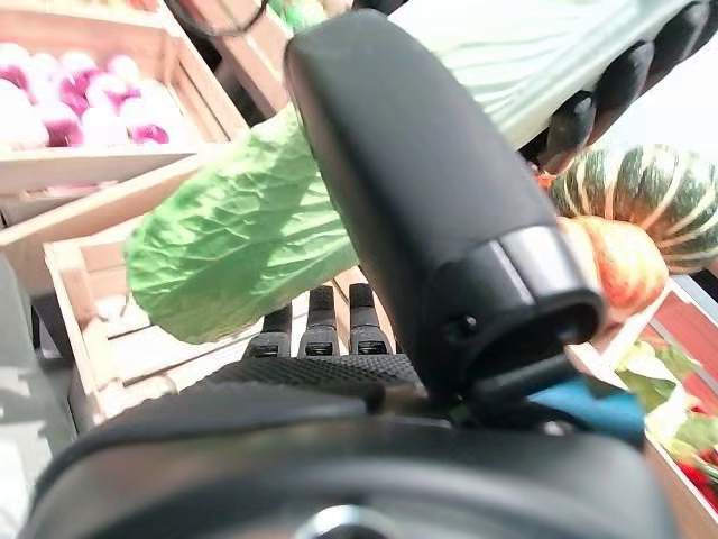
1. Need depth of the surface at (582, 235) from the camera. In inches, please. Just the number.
15.2
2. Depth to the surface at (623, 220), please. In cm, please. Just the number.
44.1
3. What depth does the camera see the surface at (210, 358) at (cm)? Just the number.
49.4
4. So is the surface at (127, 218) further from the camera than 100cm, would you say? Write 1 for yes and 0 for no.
0
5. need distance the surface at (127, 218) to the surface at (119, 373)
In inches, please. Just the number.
8.4
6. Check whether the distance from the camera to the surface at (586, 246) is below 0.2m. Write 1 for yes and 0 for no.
0
